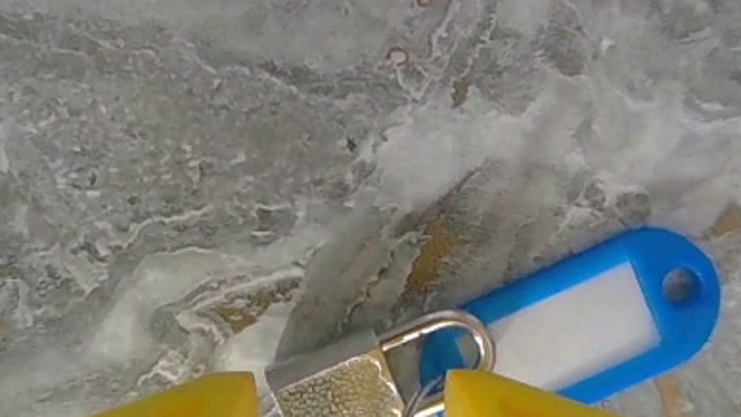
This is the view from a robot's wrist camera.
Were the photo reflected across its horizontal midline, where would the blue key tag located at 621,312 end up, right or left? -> right
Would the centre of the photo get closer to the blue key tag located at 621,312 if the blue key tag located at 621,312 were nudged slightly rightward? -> no
